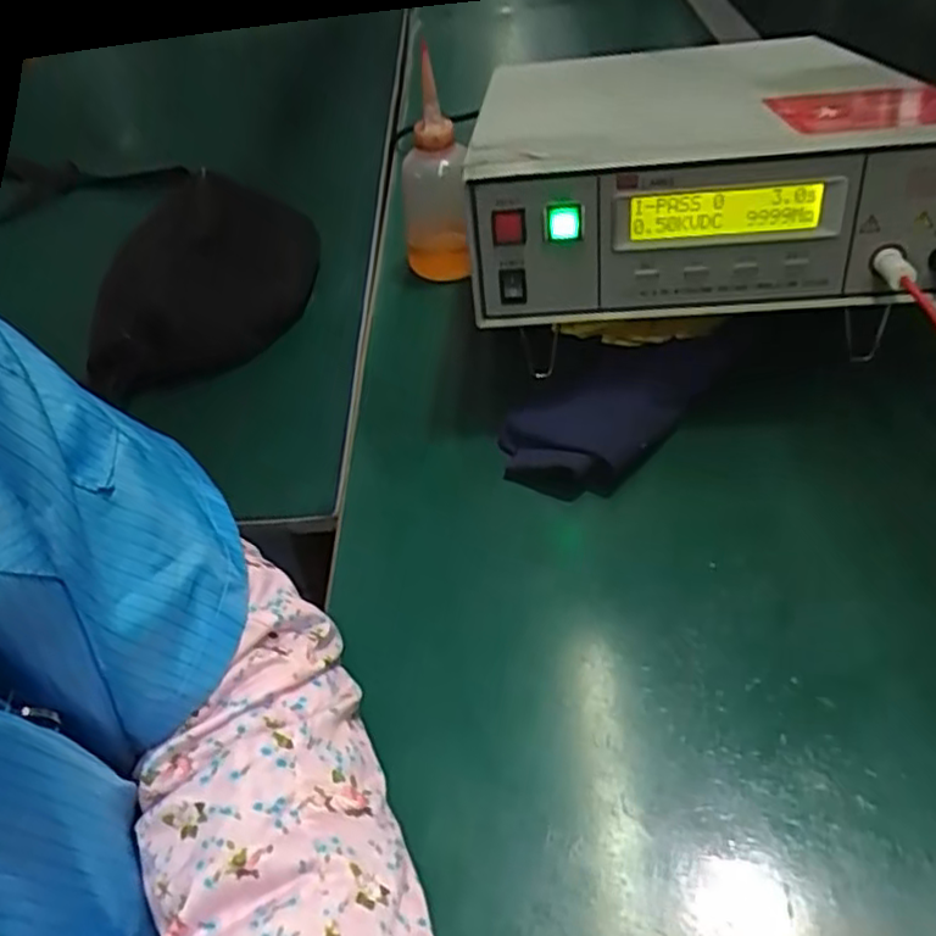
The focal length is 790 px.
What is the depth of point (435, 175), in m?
0.605
